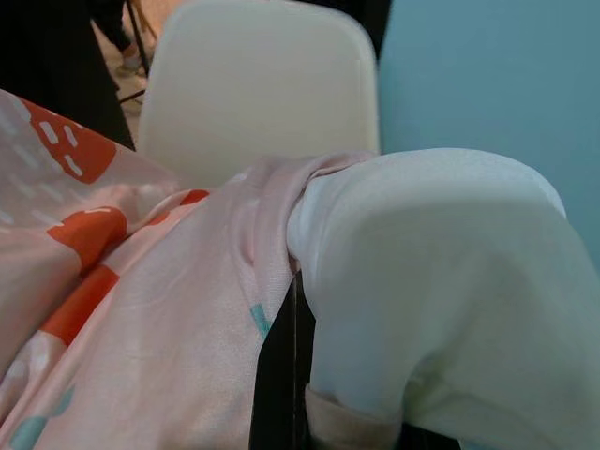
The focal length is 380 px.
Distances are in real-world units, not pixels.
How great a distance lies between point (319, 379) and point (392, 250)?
26 millimetres

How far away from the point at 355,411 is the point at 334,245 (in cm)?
2.7

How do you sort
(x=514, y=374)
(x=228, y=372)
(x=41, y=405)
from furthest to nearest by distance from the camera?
(x=41, y=405)
(x=228, y=372)
(x=514, y=374)

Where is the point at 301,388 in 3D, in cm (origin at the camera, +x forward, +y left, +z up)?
(6.5, 0.0, -2.9)

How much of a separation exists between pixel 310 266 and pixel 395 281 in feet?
0.075

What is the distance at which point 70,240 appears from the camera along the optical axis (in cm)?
17.1

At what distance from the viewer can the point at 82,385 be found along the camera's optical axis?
110 mm

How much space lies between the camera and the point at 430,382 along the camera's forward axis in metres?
0.061

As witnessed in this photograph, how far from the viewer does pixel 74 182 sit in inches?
8.26

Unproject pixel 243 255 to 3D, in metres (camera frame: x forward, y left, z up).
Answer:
(0.114, 0.017, -0.010)

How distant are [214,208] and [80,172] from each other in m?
0.116

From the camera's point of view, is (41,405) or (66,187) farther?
(66,187)

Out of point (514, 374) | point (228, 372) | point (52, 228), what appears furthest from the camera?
point (52, 228)

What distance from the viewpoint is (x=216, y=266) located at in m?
0.118

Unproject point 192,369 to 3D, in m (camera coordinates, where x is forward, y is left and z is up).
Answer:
(0.093, 0.026, -0.037)

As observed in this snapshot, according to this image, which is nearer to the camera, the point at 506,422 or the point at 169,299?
the point at 506,422

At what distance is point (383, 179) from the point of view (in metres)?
0.067

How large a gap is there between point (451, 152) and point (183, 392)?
8.0 cm

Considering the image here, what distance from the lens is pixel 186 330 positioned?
104 mm

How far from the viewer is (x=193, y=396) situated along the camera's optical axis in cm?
8.8

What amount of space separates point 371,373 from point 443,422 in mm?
14

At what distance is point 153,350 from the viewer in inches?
4.18

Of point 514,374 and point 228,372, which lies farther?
point 228,372
